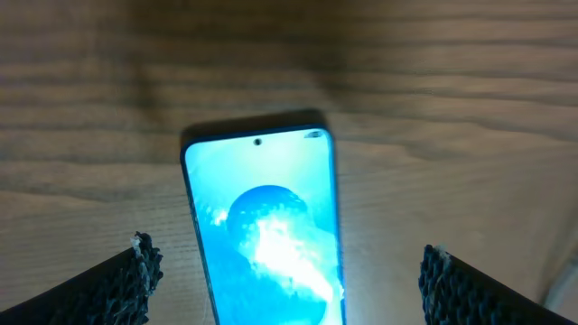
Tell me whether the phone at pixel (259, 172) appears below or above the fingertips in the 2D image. above
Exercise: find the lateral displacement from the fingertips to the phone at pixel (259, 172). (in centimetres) 1.5 cm to the left
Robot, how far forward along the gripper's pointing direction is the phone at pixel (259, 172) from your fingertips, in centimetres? around 5.6 cm
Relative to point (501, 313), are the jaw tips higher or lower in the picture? higher
